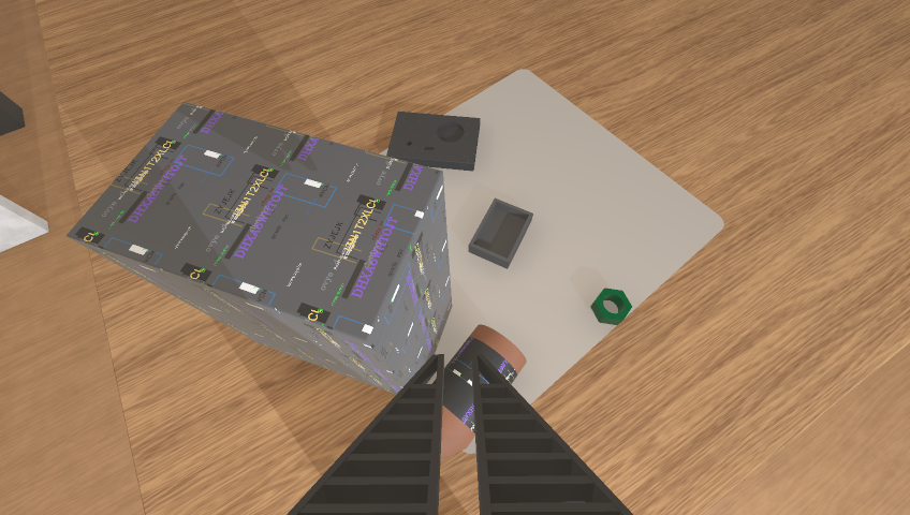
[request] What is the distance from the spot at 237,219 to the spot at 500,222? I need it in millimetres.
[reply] 305
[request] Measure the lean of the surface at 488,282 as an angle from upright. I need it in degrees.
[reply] 90
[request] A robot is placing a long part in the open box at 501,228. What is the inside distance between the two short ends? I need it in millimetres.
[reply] 61
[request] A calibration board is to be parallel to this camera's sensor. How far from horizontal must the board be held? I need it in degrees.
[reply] 26
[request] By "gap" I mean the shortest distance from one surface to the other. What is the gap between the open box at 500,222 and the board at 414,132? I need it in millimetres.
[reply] 56
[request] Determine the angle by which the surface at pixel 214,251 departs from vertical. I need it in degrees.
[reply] 90
